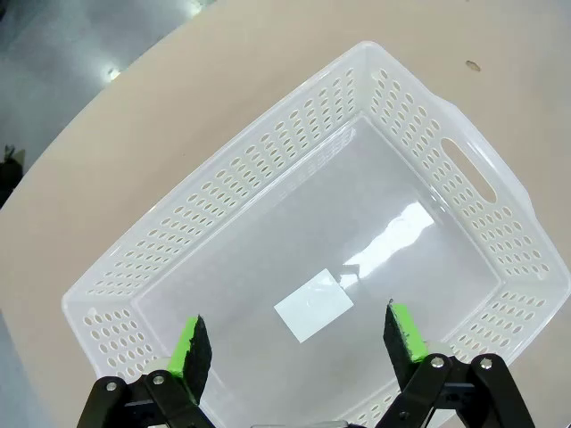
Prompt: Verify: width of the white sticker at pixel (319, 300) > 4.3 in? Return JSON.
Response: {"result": false}

